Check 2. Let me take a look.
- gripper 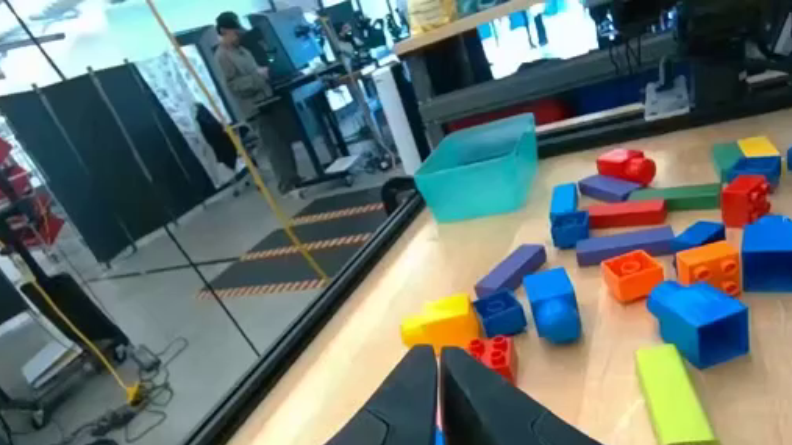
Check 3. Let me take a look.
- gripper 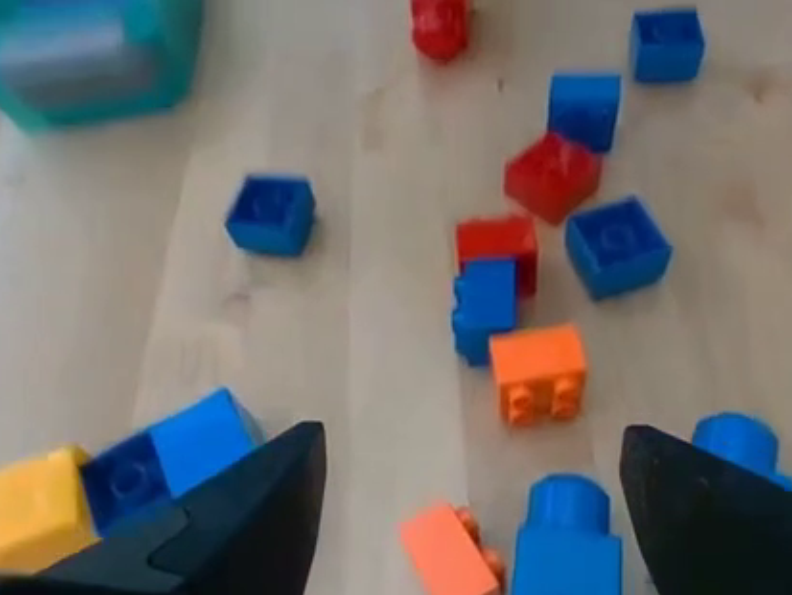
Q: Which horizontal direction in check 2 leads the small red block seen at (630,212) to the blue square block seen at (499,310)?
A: left
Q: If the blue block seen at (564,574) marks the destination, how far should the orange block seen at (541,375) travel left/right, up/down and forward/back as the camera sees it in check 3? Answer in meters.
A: 0.000 m right; 0.058 m down; 0.034 m back
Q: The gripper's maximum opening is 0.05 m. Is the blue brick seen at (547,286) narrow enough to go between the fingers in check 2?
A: yes
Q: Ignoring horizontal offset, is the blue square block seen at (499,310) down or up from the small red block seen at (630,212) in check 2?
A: down
